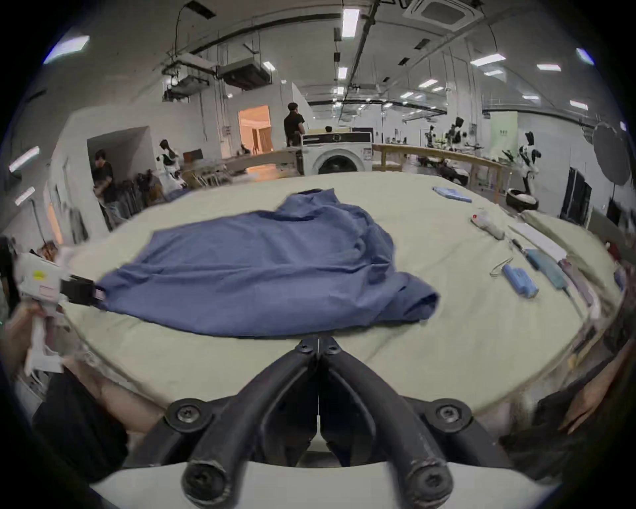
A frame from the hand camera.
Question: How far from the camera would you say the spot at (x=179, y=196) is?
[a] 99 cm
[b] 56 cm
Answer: [a]

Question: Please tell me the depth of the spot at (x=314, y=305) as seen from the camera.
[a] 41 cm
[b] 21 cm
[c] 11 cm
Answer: [b]

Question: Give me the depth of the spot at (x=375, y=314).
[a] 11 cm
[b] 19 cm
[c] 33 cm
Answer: [b]

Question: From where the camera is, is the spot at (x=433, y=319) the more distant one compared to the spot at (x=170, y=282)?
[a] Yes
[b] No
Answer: [b]

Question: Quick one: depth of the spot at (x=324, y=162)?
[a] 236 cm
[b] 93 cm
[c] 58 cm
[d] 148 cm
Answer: [d]

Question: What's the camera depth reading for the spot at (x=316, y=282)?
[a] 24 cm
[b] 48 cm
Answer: [a]

